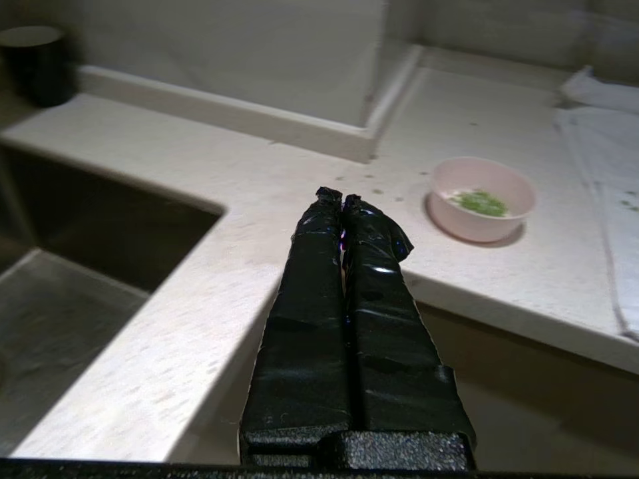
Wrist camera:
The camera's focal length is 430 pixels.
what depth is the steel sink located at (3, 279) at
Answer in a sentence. The steel sink located at (3, 279) lies at roughly 65.7 cm from the camera.
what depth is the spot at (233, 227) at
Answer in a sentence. The spot at (233, 227) lies at roughly 48.3 cm from the camera.
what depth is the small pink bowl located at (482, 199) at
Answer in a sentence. The small pink bowl located at (482, 199) lies at roughly 54.9 cm from the camera.
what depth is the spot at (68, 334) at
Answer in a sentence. The spot at (68, 334) lies at roughly 60.1 cm from the camera.
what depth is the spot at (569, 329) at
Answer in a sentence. The spot at (569, 329) lies at roughly 43.2 cm from the camera.
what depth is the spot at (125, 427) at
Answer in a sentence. The spot at (125, 427) lies at roughly 30.6 cm from the camera.
